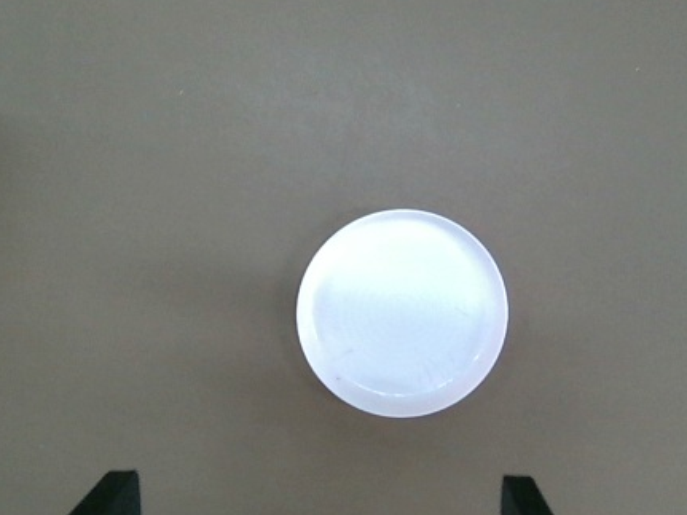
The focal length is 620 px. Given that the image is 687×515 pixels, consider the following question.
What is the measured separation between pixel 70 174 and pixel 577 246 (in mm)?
455

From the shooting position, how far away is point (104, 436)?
57.3 centimetres

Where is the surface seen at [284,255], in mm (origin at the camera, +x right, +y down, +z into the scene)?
(-52, -1, 554)

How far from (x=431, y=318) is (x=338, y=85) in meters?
0.221

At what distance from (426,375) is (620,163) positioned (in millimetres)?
257

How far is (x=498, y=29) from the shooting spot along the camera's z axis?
1.742 feet

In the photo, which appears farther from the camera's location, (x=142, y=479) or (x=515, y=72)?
(x=142, y=479)

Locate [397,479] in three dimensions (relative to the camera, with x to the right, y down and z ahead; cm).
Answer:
(5.1, 20.7, 57.0)

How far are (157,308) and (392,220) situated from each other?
0.741 ft

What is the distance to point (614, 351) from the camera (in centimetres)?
55.4

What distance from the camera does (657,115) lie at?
1.752 feet

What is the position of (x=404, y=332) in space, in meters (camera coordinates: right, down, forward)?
(0.055, 0.068, 0.555)

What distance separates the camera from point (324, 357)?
556 mm

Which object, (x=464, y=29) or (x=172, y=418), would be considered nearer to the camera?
(x=464, y=29)

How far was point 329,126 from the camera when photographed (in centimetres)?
54.3

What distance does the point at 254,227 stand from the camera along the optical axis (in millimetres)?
553

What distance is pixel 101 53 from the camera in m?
0.542

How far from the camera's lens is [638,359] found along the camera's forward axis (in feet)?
1.818

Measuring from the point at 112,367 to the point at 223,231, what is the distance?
0.162 m

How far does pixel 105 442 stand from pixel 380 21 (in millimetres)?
453
